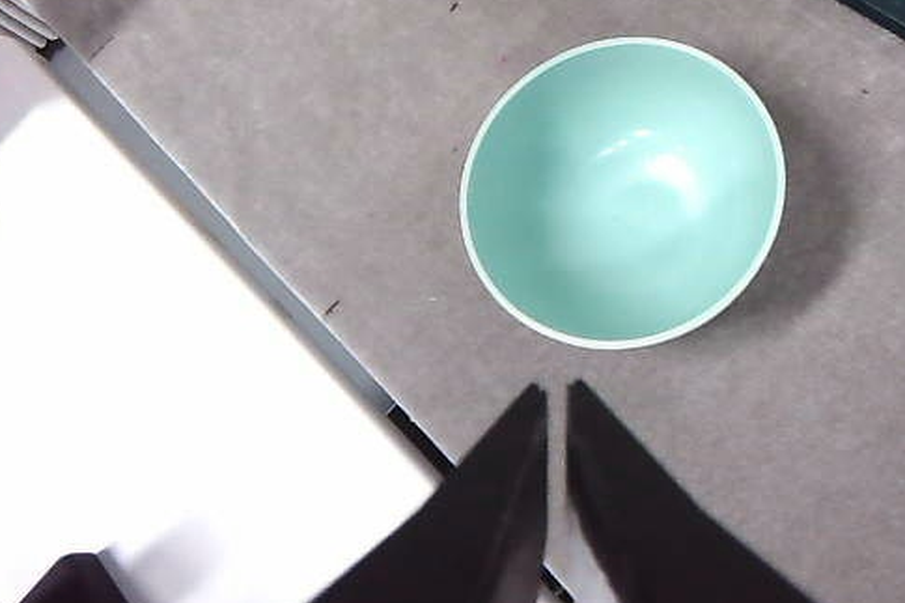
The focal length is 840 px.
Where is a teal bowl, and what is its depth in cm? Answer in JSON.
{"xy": [622, 193], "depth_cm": 35.8}
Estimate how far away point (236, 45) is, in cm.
45.1
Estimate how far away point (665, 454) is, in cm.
32.5
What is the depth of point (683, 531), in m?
0.081
